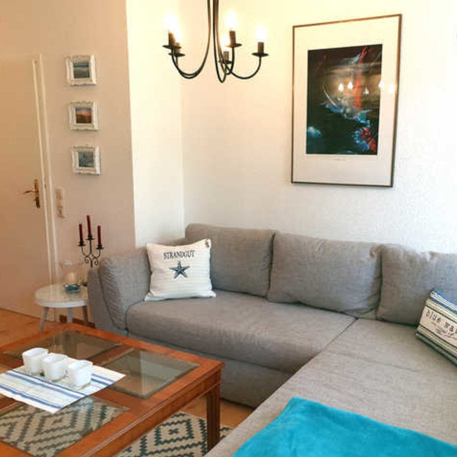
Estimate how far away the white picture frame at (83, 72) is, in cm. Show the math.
Edges: (65, 70), (95, 70)
Actual span ≈ 20.4 cm
Span in the image = 95 - 65 = 30 px
Focal length ≈ 460 px
Depth = focal length · actual span / span in the image = 460 · 20.4 / 30 = 312.8 cm
